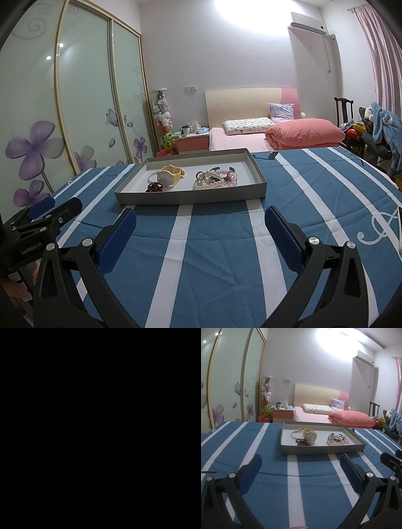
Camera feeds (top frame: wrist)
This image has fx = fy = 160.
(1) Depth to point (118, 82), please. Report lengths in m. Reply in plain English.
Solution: The camera sees point (118, 82) at a depth of 1.356 meters.
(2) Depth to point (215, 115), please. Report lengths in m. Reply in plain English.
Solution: The camera sees point (215, 115) at a depth of 2.114 meters.
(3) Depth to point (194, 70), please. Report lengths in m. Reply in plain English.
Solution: The camera sees point (194, 70) at a depth of 1.939 meters.
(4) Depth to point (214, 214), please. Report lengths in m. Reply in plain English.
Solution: The camera sees point (214, 214) at a depth of 0.258 meters.
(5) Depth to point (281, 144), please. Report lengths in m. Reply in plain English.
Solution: The camera sees point (281, 144) at a depth of 1.135 meters.
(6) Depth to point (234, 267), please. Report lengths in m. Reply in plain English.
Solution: The camera sees point (234, 267) at a depth of 0.158 meters.
